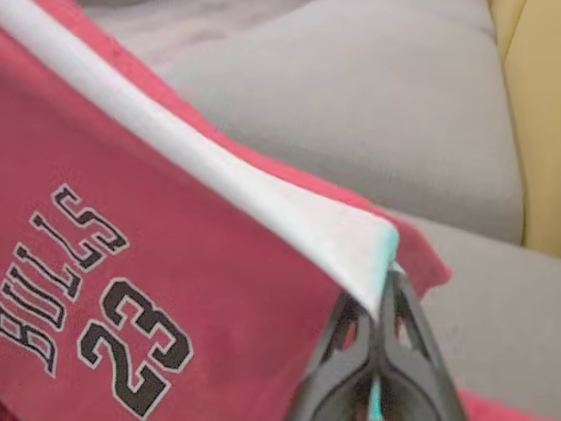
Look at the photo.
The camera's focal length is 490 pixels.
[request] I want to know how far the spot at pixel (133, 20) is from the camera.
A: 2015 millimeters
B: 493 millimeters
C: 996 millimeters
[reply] A
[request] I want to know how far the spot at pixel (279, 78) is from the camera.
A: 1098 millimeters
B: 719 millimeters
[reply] B
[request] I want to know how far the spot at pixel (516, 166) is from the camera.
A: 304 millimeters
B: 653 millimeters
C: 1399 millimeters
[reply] B
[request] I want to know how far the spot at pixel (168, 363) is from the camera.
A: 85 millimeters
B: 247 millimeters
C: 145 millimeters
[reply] C
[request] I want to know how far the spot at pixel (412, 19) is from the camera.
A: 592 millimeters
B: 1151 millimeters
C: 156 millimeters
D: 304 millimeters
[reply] B
